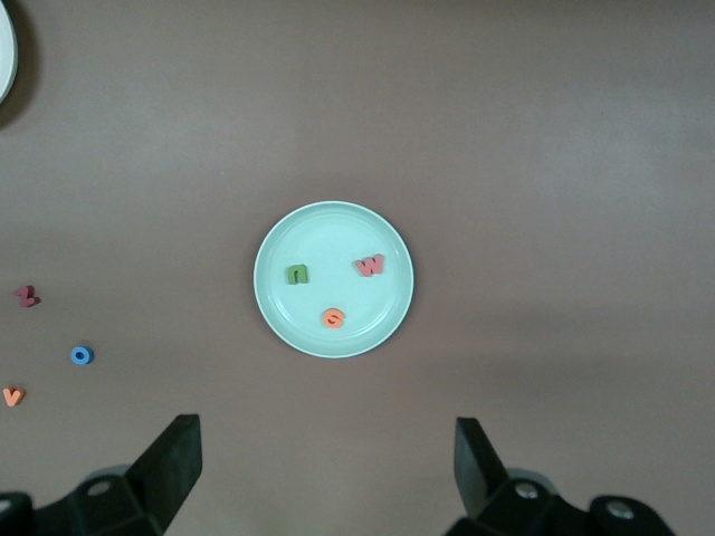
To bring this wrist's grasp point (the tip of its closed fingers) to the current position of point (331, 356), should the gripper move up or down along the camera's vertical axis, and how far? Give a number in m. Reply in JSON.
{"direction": "down", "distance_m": 0.052}

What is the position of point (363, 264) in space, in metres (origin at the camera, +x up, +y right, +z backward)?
(0.007, 0.004, -0.552)

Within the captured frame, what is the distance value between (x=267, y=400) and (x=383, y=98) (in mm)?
421

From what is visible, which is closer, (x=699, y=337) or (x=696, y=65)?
(x=696, y=65)

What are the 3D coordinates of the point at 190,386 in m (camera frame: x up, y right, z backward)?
(-0.159, -0.230, -0.583)

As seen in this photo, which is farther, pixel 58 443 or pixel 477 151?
pixel 58 443

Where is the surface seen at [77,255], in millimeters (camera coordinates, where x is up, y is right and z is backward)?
(19, -368, -558)

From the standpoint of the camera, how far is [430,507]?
1.996 ft

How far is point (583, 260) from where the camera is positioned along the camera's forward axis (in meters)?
0.56

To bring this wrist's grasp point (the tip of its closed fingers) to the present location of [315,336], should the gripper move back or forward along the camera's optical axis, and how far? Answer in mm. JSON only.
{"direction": "forward", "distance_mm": 401}

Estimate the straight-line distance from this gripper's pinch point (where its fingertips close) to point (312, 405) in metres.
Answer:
0.45

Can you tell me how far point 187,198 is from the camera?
0.55 meters

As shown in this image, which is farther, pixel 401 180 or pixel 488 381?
pixel 488 381

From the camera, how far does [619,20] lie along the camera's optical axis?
515 mm

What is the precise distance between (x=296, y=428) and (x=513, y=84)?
20.74 inches

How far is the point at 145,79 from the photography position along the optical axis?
20.70 inches

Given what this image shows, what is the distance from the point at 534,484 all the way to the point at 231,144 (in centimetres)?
52.0

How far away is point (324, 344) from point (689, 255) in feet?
1.60

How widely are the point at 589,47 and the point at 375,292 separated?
39.7 centimetres

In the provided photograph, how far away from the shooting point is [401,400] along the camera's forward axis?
585 millimetres

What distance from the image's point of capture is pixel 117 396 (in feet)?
1.92

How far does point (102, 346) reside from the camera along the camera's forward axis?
575mm

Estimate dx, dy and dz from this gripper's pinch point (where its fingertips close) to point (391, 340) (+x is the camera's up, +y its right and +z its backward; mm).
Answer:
(-33, 52, -409)

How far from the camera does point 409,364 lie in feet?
1.90

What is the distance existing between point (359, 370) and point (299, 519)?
0.24m
